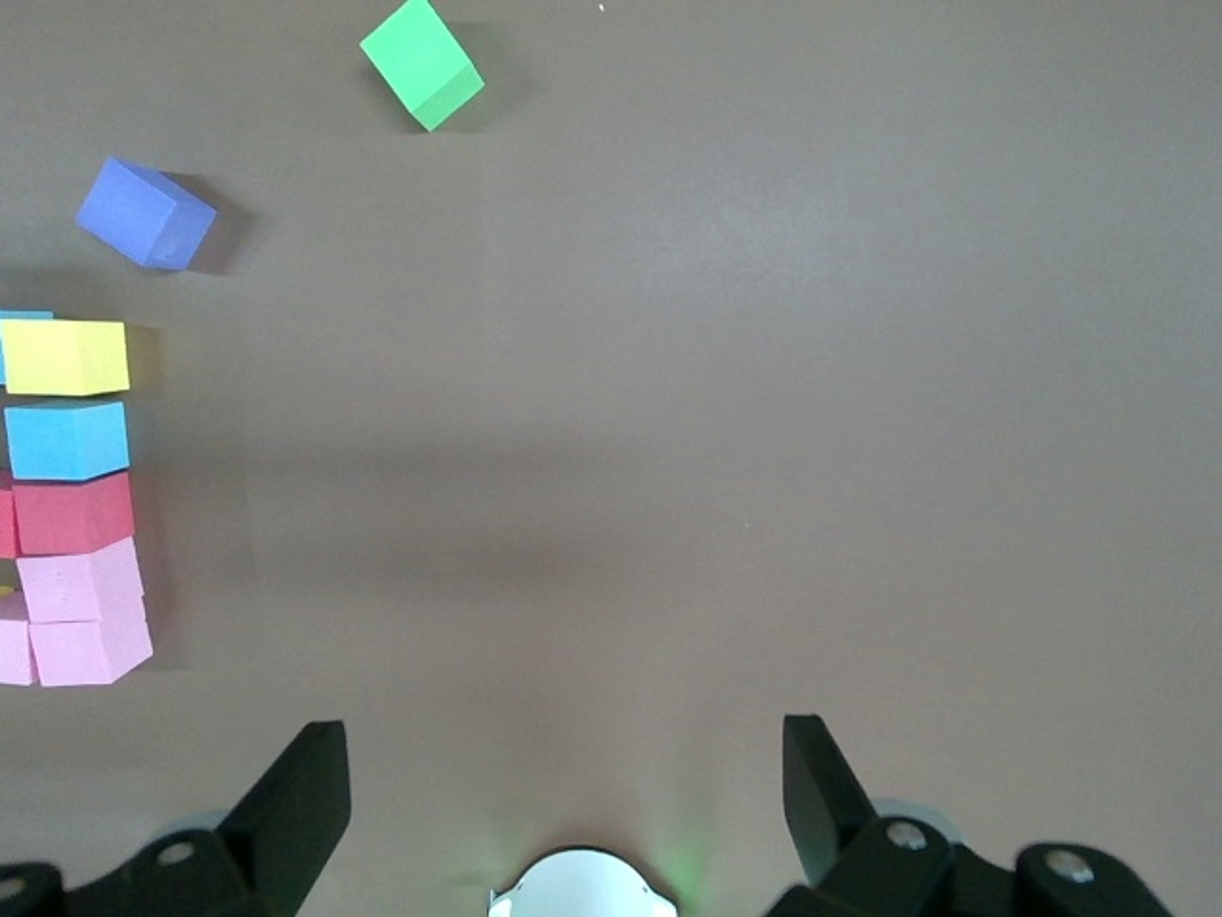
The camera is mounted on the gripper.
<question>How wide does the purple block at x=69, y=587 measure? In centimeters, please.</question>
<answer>approximately 6 cm</answer>
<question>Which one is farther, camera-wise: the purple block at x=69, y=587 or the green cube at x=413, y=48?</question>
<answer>the purple block</answer>
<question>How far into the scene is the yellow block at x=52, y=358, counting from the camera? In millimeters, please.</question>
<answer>approximately 591 mm</answer>
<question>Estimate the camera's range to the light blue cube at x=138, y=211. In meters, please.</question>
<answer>approximately 0.57 m</answer>
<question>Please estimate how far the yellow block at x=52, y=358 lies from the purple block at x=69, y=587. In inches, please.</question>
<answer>approximately 8 in</answer>
